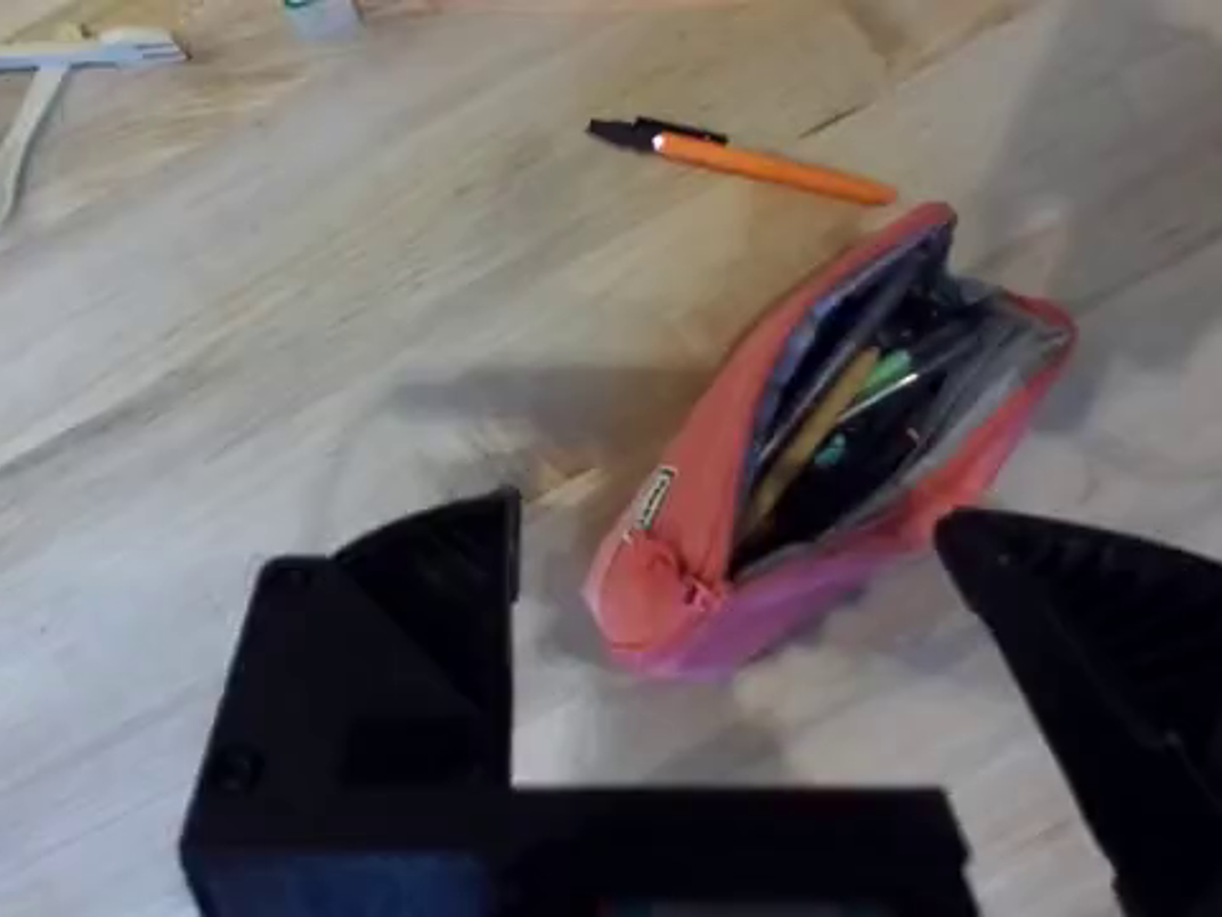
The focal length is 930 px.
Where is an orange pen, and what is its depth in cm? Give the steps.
Pixel: (696, 149)
Edge pixels: (590, 122), (898, 194)
Span in the image = √((898 − 590)² + (194 − 122)²) = 316 px
Actual span ≈ 14.7 cm
Distance from the camera = focal length × actual span ÷ span in the image = 930 × 14.7 ÷ 316 = 43.3 cm
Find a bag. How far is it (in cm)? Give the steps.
Pixel: (854, 429)
Edge pixels: (618, 659), (989, 288)
Span in the image = √((989 − 618)² + (659 − 288)²) = 525 px
Actual span ≈ 22.1 cm
Distance from the camera = focal length × actual span ÷ span in the image = 930 × 22.1 ÷ 525 = 39.1 cm
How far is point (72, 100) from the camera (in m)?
0.455
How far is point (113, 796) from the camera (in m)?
0.439
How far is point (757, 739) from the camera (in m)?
0.430
